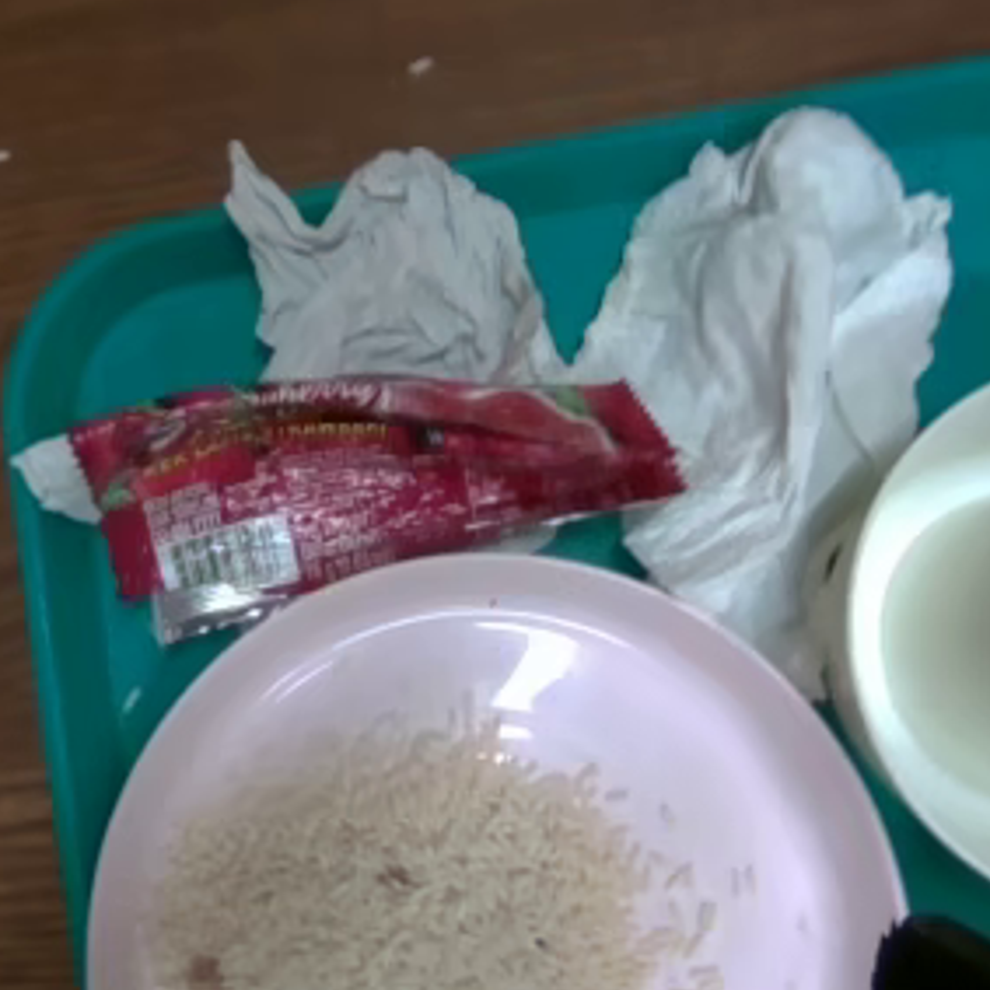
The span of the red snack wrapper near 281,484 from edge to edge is 45 mm.
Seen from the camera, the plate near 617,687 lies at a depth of 278 mm.
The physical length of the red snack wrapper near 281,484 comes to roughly 127 mm.
